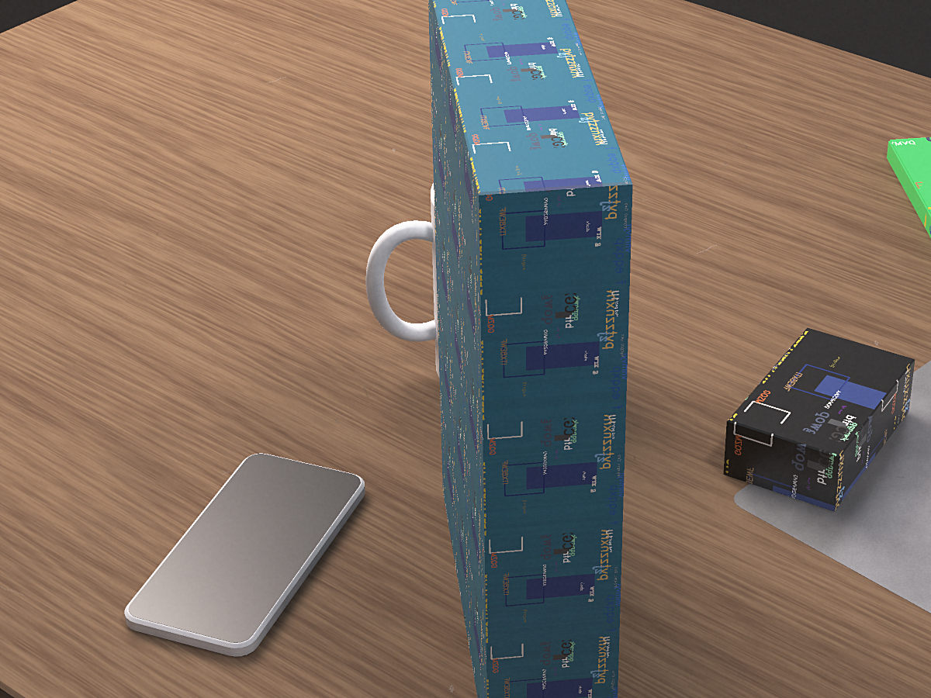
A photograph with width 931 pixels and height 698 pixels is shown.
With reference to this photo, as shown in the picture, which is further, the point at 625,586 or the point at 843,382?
the point at 843,382

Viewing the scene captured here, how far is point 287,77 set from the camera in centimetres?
149.1

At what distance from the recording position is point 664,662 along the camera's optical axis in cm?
97.9

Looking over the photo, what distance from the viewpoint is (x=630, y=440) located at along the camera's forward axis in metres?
1.125

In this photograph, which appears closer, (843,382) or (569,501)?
(569,501)

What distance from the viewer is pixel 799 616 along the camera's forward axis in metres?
1.004

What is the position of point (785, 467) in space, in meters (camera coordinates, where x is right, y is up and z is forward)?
(0.162, -0.060, 1.072)

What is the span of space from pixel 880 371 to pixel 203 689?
393 mm

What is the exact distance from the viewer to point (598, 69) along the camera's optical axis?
4.897ft

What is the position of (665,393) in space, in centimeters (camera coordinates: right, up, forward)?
(10.9, -2.4, 116.0)

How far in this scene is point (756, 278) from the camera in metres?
1.257

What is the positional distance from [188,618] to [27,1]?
3062 millimetres

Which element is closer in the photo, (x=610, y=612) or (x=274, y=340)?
(x=610, y=612)

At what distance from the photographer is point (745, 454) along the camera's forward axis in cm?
108.2

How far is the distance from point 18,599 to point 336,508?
0.532 feet

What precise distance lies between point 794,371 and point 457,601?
22.9cm

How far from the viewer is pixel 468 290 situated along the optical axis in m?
0.846
